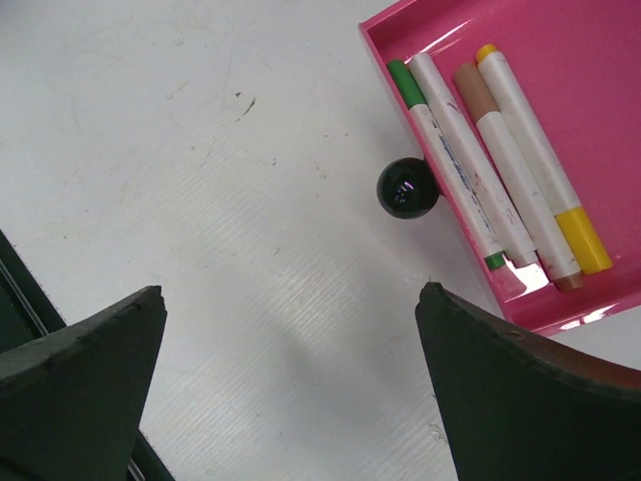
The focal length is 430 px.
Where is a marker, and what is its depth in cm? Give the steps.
Position in the image: (522, 120)
Edges: (483, 47), (599, 271)
Size in pixels = √((599 − 483)² + (271 − 47)²) = 252 px
Physical size ≈ 12.2 cm
Distance from the camera = focal length × physical size ÷ size in pixels = 430 × 12.2 ÷ 252 = 20.8 cm
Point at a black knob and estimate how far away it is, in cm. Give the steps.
Position in the image: (407, 189)
Edges: (393, 163), (420, 216)
Size in pixels = √((420 − 393)² + (216 − 163)²) = 59 px
Physical size ≈ 2.9 cm
Distance from the camera = focal length × physical size ÷ size in pixels = 430 × 2.9 ÷ 59 = 21.1 cm
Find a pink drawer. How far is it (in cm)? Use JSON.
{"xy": [613, 59], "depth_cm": 20.6}
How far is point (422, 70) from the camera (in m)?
0.228
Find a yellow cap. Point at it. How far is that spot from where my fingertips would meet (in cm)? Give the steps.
Where the fingertips would meet: at (290, 296), depth ≈ 14.9 cm
Yellow cap: at (575, 224), depth ≈ 19.6 cm
Ahead = object depth − fingertip depth = 19.6 − 14.9 = 4.7 cm
Right of the fingertips ≈ 13.0 cm
Down from the fingertips ≈ -2.7 cm
Straight-line distance = √(ahead² + right² + down²) = √(4.7² + 13.0² + (-2.7)²) = 14.1 cm
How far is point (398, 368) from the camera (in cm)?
31.0
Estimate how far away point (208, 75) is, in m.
0.378
